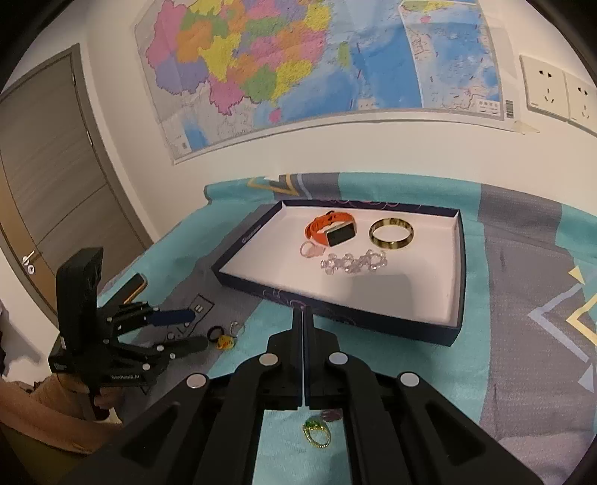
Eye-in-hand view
1. Which is the more faraway one, pixel x=297, y=388 or pixel x=231, y=288?
pixel x=231, y=288
2. I need the actual distance from pixel x=316, y=135 to pixel x=415, y=333, not the on-screen one. Measure in m.
0.369
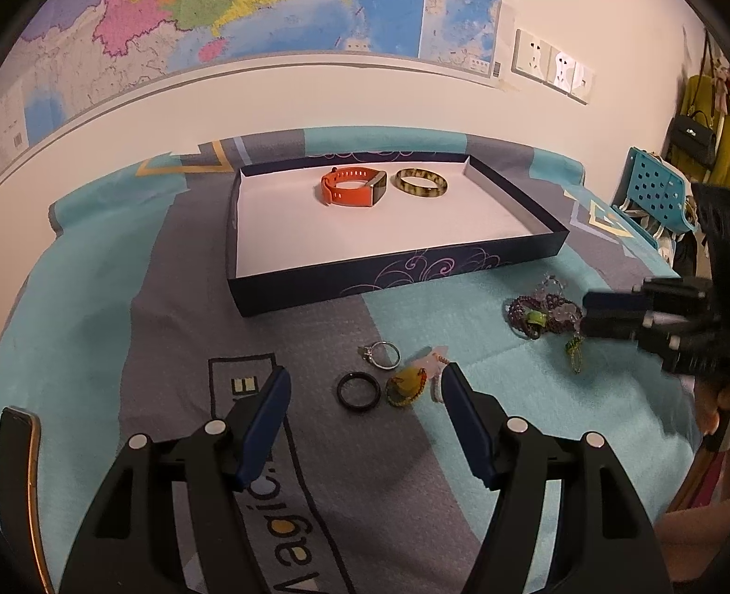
3. Which is the more faraway one, pixel x=547, y=293 or pixel x=543, y=137?
pixel x=543, y=137
4. I need the actual distance from pixel x=326, y=141 to pixel x=512, y=102, not the on-screen one. Measure in m.
0.340
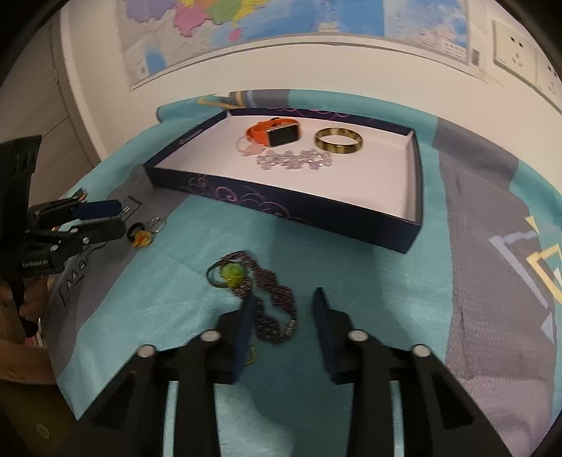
5. Which is the more faraway one, pixel x=243, y=303 or pixel x=467, y=252?
pixel x=467, y=252
6. I need the actual distance from pixel x=348, y=285 to pixel x=221, y=412, not the on-screen one. Measure in m.
0.110
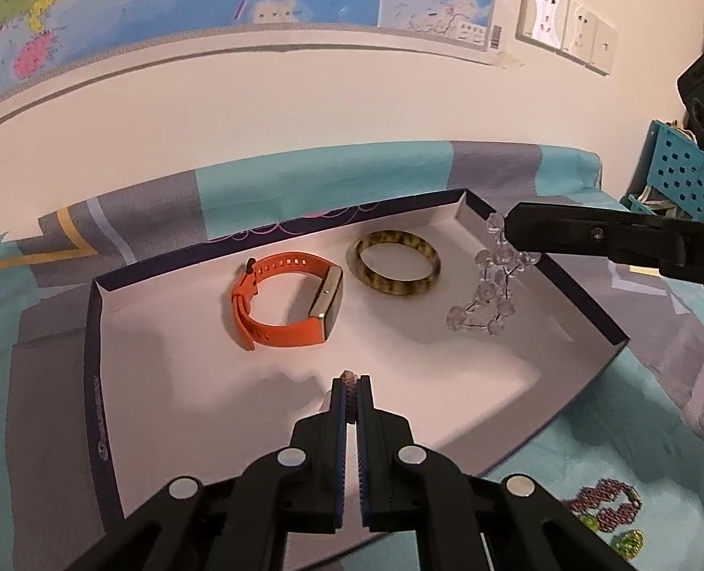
7. Which is the more faraway one, pixel x=443, y=297 or pixel x=419, y=383?
pixel x=443, y=297
8. I need the actual distance from pixel x=144, y=434 to pixel x=114, y=209, not the on-screen one. Measure in m.
0.177
